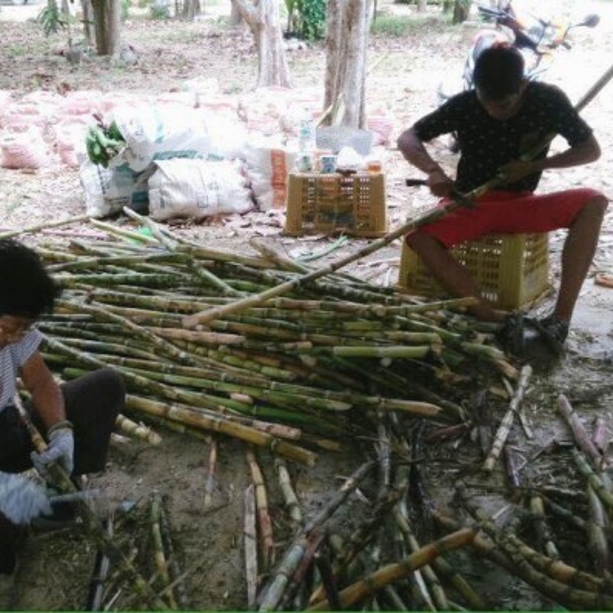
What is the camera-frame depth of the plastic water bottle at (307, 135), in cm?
639.5
